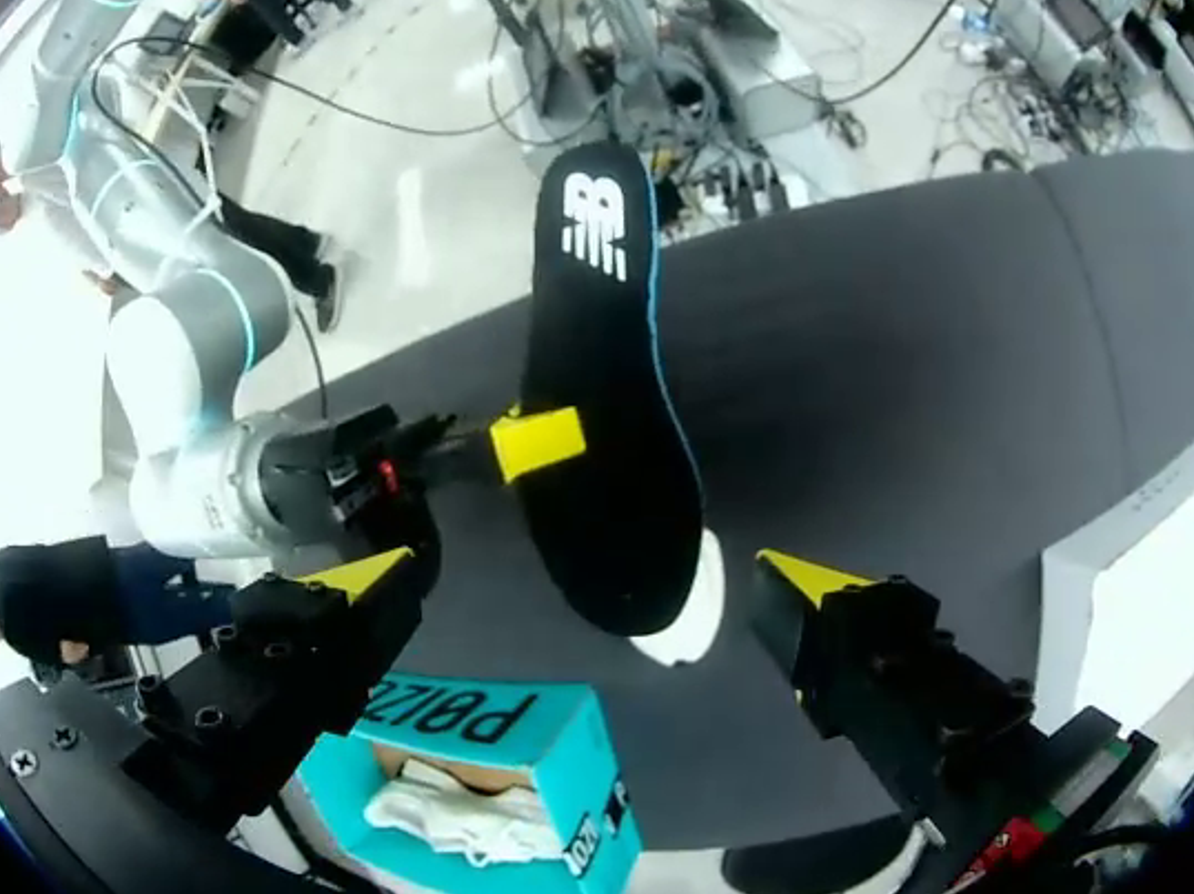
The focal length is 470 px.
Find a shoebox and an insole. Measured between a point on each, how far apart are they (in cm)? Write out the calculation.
Shoebox: pixel (538, 737), depth ≈ 32.4 cm
Insole: pixel (613, 513), depth ≈ 22.2 cm
Offset in the image plane ≈ 25.5 cm
Depth offset = 32.4 − 22.2 = 10.2 cm
Distance = √(offset in the image plane² + depth offset²) = √(25.5² + 10.2²) = 27.5 cm
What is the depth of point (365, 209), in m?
1.703
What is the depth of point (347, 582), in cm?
8.0
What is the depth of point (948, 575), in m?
0.322
